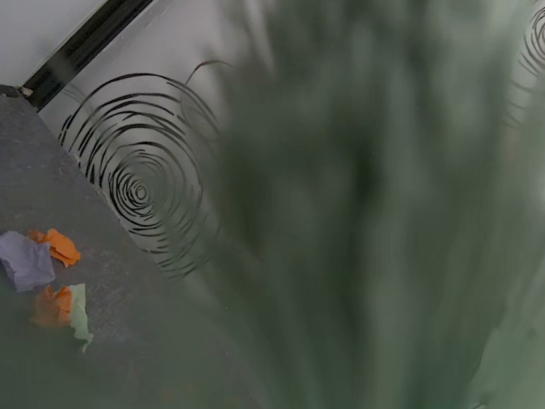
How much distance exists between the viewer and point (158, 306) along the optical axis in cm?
67.4

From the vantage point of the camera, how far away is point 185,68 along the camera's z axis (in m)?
0.747

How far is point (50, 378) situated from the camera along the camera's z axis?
1.609 feet

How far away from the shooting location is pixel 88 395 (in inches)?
19.99

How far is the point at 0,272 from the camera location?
1.731ft

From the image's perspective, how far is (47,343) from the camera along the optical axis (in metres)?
0.511

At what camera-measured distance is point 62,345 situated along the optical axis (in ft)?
1.713

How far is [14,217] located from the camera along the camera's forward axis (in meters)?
0.589

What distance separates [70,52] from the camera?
0.772 metres
